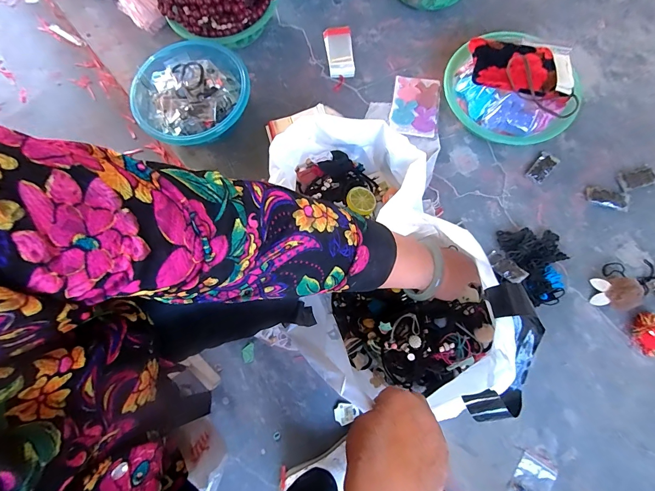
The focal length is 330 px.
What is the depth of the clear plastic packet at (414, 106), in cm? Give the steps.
Edges: (418, 78), (411, 136)
Actual size ≈ 12.0 cm
Apparent size = √((418 - 411)² + (136 - 78)²) = 58 px
Depth = focal length · actual size / apparent size = 330 · 12.0 / 58 = 68.3 cm
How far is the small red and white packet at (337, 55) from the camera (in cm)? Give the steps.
Edges: (336, 27), (342, 77)
Actual size ≈ 11.0 cm
Apparent size = √((342 - 336)² + (77 - 27)²) = 50 px
Depth = focal length · actual size / apparent size = 330 · 11.0 / 50 = 72.6 cm
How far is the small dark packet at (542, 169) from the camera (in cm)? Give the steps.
Edges: (551, 154), (532, 179)
Actual size ≈ 6.0 cm
Apparent size = √((551 - 532)² + (179 - 154)²) = 31 px
Depth = focal length · actual size / apparent size = 330 · 6.0 / 31 = 63.9 cm
